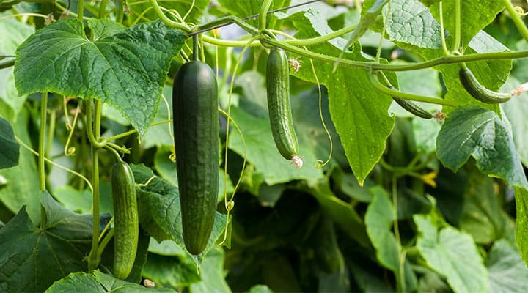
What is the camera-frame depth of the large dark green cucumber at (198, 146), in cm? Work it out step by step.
Edge pixels: (195, 61), (194, 255)
Physical size across the view: about 20.8 cm
Size in the image = sqrt((195 - 194)^2 + (255 - 61)^2) = 194 px
Focal length: about 1490 px
Distance = focal length * physical size / size in the image = 1490 * 20.8 / 194 = 159.8 cm
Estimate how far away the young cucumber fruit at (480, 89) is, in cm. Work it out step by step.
Edge pixels: (459, 70), (509, 100)
Physical size across the view: about 6.2 cm
Size in the image = sqrt((509 - 459)^2 + (100 - 70)^2) = 58 px
Distance = focal length * physical size / size in the image = 1490 * 6.2 / 58 = 159.3 cm
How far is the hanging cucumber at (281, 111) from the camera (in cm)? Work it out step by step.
Edge pixels: (274, 48), (287, 159)
Physical size across the view: about 12.5 cm
Size in the image = sqrt((287 - 274)^2 + (159 - 48)^2) = 112 px
Distance = focal length * physical size / size in the image = 1490 * 12.5 / 112 = 166.3 cm
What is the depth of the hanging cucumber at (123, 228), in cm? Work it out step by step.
Edge pixels: (123, 161), (126, 278)
Physical size across the view: about 13.6 cm
Size in the image = sqrt((126 - 123)^2 + (278 - 161)^2) = 117 px
Distance = focal length * physical size / size in the image = 1490 * 13.6 / 117 = 173.2 cm
